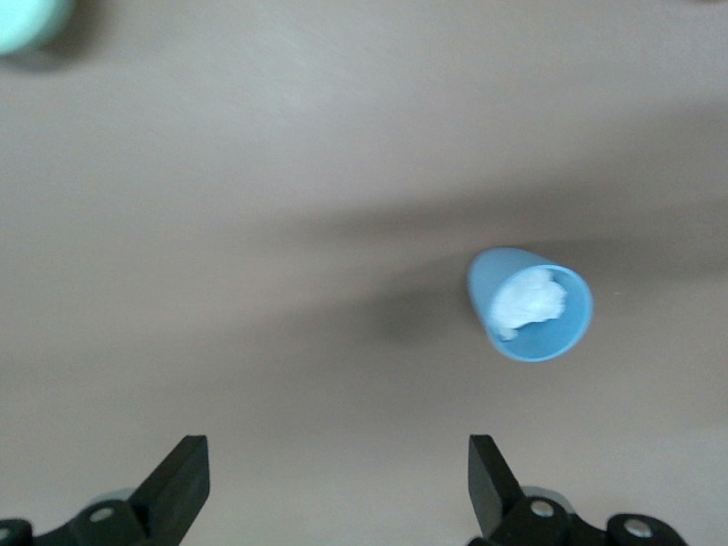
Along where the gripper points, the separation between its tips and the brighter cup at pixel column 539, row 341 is 20 cm.
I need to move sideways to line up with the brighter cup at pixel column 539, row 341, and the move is 15 cm right.
